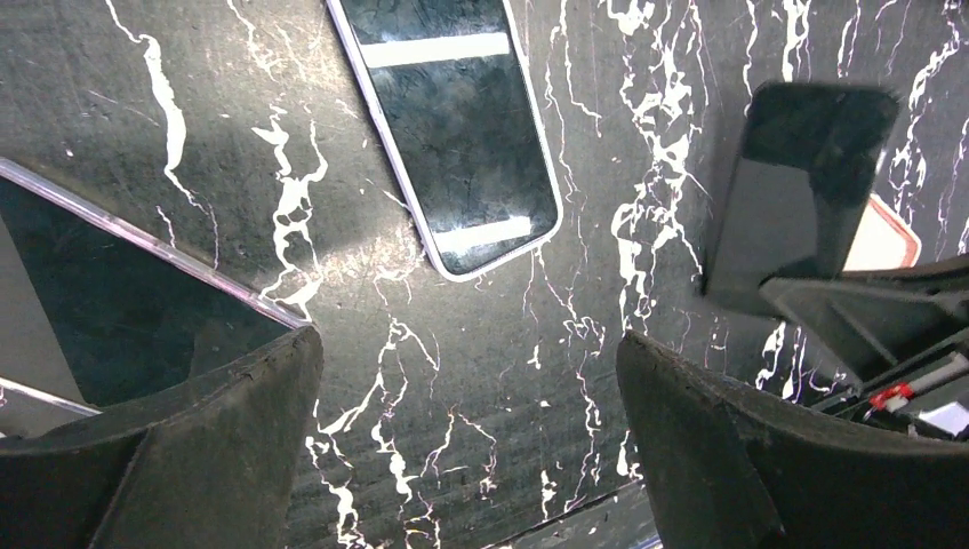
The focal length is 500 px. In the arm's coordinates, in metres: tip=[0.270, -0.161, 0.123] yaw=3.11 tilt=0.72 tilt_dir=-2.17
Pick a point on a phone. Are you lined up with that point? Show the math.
Phone: pixel (439, 63)
Spot straight below the gripper: (378, 259)
Gap right in the image ≈ 0.029 m
Gap up in the image ≈ 0.089 m
Image right, in the arm's axes = (cos(yaw), sin(yaw)) = (cos(3.11), sin(3.11)) = (-1.000, 0.032)
Image up, in the arm's axes = (-sin(yaw), cos(yaw)) = (-0.032, -1.000)
Move = gap right · image right + gap up · image up = 0.029 · (-1.000, 0.032) + 0.089 · (-0.032, -1.000) = (-0.032, -0.088) m
Goal = tip + move = (0.270, -0.161) + (-0.032, -0.088) = (0.238, -0.249) m
Distance to move = √((-0.032)² + (-0.088)²) = 0.094 m
Lined up (within 0.02 m)? 0.094 ≥ 0.02, so no
